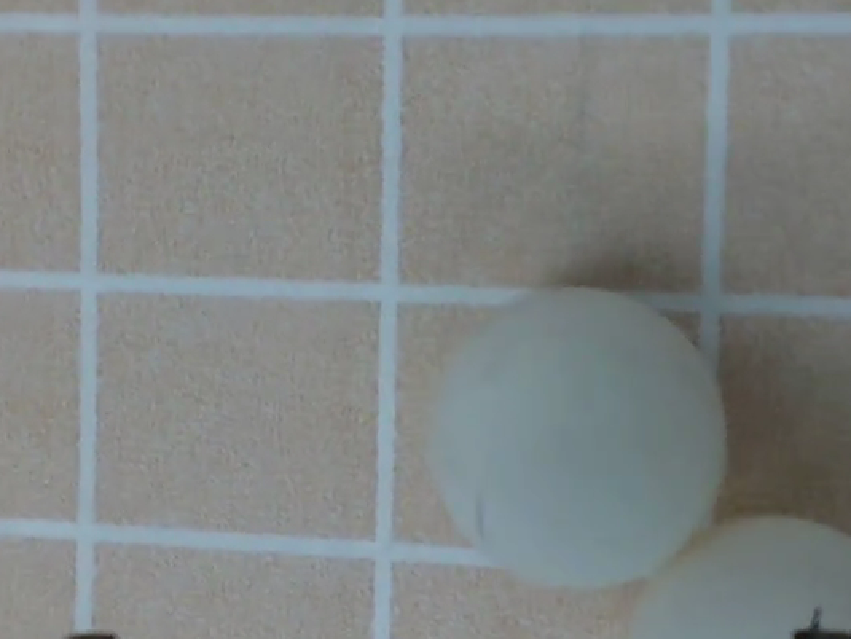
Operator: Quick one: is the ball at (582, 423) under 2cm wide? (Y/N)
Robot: N
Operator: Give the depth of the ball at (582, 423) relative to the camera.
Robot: approx. 17.5cm
